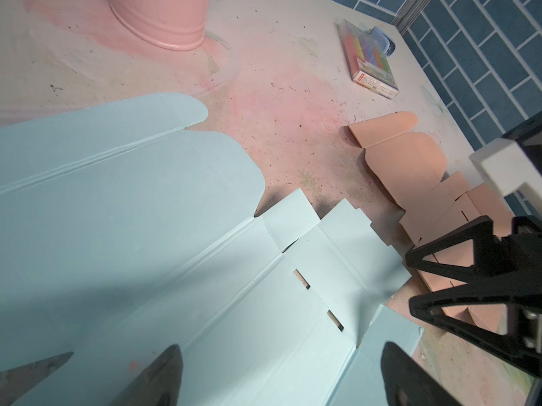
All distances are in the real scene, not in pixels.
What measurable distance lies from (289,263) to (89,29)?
0.28 m

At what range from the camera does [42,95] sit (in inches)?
7.40

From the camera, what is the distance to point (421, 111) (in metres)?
0.50

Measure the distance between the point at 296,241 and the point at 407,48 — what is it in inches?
26.41

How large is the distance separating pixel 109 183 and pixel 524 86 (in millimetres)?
787

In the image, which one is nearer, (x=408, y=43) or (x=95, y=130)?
(x=95, y=130)

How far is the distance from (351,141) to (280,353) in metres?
0.28

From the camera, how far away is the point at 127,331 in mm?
143

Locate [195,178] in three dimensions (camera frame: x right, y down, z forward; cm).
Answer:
(-6.7, -1.9, 20.8)

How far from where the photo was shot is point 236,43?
31.7cm

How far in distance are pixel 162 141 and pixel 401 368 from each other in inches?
8.72

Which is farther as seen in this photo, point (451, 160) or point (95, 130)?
point (451, 160)

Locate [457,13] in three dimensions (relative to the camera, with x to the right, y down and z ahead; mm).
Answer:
(469, -441, 595)

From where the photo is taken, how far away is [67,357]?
12.7cm

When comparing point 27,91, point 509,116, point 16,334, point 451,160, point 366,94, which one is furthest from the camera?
point 509,116

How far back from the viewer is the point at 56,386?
0.12 metres

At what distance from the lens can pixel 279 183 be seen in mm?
245

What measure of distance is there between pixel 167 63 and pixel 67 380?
0.850 feet

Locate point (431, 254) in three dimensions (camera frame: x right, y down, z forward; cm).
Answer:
(18.0, 5.4, 24.5)

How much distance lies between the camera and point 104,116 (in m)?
0.20

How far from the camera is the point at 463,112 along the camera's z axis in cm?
60.3

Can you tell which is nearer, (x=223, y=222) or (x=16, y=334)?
(x=16, y=334)

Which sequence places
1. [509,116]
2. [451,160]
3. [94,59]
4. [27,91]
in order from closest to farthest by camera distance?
[27,91]
[94,59]
[451,160]
[509,116]
